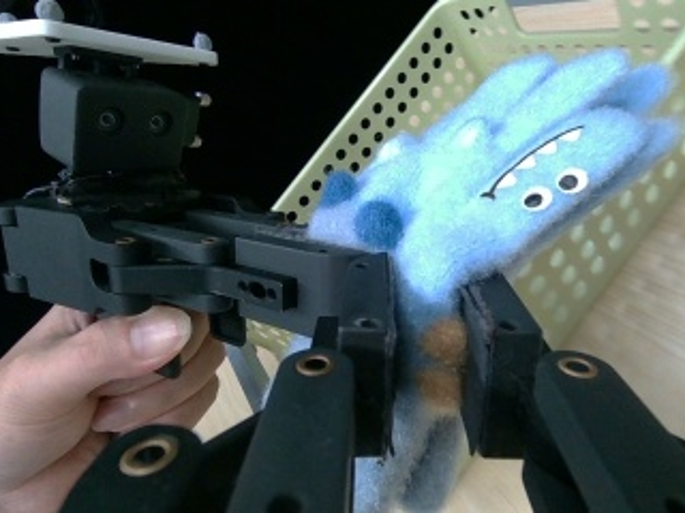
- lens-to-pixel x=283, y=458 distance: 4.9 cm
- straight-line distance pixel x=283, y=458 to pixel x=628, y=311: 22.5 cm
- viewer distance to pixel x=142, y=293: 13.4 cm
